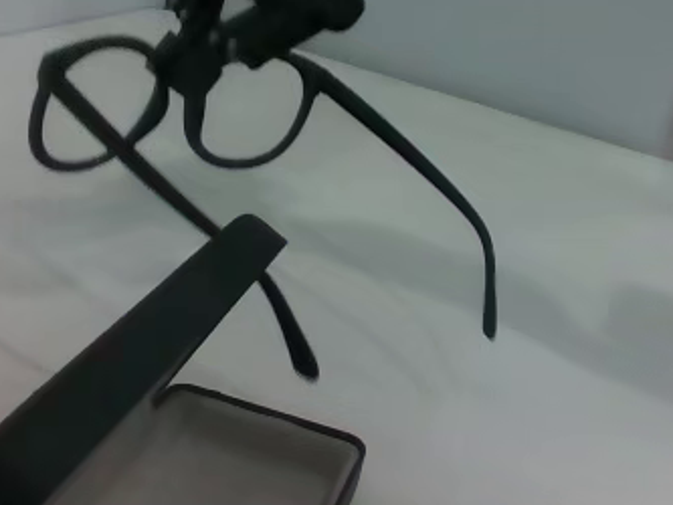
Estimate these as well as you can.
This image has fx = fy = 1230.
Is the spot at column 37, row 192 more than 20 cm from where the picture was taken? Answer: yes
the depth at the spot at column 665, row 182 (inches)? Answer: The spot at column 665, row 182 sits about 31.8 in away.
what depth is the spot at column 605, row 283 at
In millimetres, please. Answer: I'd say 606 mm.
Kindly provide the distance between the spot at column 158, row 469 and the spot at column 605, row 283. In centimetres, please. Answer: It comes to 30.1 cm.
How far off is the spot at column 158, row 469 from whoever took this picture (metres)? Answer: It's roughly 0.374 m from the lens.
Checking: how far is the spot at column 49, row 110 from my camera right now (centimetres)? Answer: 65.9 cm from the camera.
